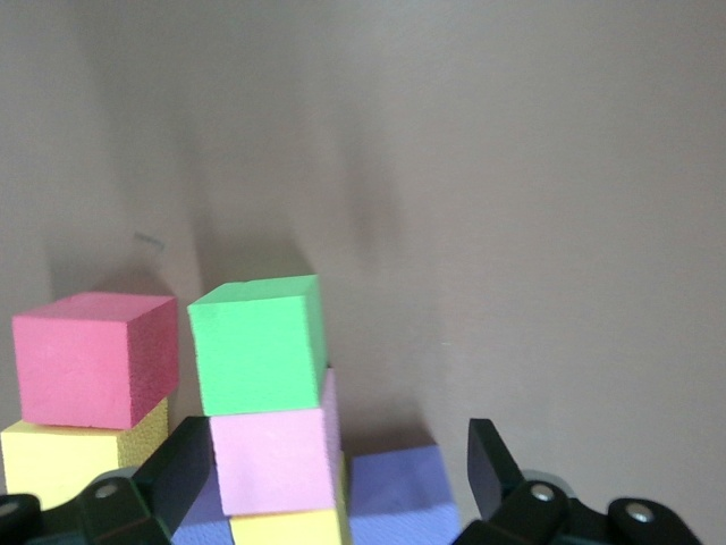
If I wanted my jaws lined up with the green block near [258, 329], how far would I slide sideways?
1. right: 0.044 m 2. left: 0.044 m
2
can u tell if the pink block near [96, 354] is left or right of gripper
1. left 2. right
1
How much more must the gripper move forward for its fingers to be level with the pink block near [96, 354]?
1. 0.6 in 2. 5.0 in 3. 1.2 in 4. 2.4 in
4
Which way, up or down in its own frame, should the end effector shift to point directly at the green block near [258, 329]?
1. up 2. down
1
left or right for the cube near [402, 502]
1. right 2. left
1
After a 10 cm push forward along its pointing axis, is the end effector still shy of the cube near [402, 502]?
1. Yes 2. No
2
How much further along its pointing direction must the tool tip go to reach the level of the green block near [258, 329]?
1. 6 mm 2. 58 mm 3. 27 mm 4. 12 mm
2
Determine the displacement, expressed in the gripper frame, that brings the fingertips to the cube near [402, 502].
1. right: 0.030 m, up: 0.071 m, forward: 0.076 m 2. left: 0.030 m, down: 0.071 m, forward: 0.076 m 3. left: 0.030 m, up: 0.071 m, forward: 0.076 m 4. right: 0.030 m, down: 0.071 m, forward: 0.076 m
4
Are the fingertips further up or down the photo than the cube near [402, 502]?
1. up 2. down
1
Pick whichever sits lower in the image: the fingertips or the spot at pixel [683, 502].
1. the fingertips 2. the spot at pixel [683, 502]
2
